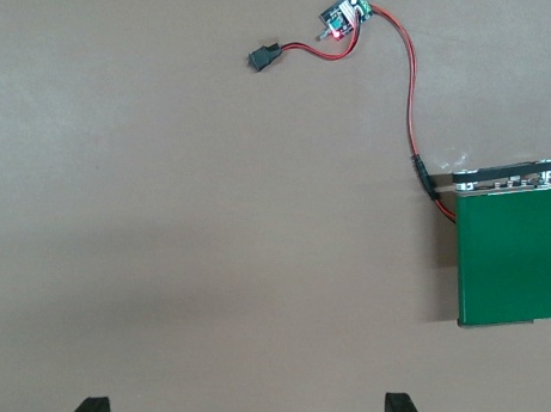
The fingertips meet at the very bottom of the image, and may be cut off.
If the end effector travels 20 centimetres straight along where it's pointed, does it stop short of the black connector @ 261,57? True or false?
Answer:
true
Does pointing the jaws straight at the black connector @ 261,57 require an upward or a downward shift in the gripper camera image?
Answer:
up
